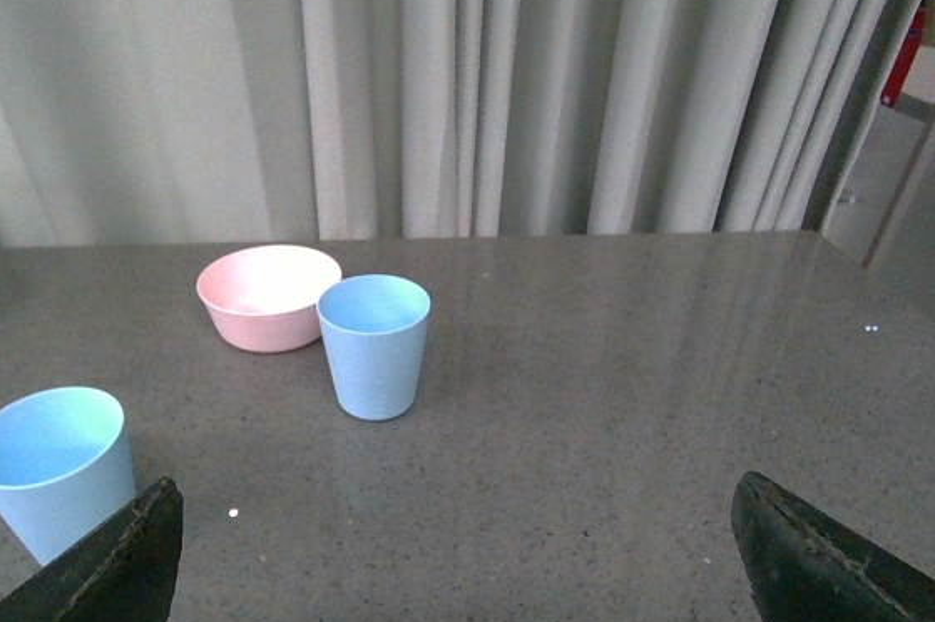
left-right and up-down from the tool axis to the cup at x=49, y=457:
21.0 cm left; 17.7 cm down
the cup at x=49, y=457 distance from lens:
38.0 cm
